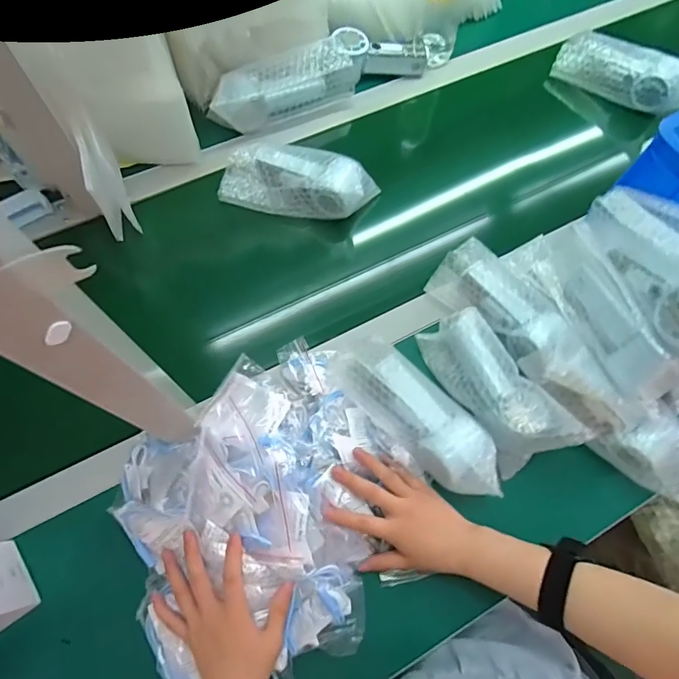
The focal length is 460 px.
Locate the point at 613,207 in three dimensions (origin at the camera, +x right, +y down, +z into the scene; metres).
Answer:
(0.285, -0.138, 0.476)

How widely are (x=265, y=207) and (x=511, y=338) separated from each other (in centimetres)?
36.4

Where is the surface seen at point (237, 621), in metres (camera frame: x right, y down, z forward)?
(-0.093, 0.258, 0.418)

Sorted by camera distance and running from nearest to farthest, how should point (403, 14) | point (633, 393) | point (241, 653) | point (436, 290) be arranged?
1. point (241, 653)
2. point (633, 393)
3. point (436, 290)
4. point (403, 14)

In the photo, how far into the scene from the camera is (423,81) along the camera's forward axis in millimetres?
742

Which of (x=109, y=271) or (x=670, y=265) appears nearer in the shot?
(x=670, y=265)

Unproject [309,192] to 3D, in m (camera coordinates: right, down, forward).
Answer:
(-0.040, -0.194, 0.601)

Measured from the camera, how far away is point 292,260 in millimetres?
889

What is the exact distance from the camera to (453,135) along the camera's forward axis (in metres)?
0.90

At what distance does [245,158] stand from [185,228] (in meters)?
0.23

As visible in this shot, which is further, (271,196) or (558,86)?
(558,86)

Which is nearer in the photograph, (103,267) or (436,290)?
(436,290)

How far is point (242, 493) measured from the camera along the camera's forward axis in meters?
0.44

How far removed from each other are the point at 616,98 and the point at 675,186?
31.9 centimetres

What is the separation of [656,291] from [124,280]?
0.74 meters

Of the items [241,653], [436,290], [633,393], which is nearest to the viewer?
[241,653]

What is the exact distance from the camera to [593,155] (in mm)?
847

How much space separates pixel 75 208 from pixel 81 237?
95 millimetres

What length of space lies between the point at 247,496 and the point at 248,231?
0.56 metres

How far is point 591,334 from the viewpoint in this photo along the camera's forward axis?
1.642 feet

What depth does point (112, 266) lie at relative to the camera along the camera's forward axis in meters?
0.74

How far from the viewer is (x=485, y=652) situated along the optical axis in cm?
42.4

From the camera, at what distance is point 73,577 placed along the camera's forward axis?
1.820 ft
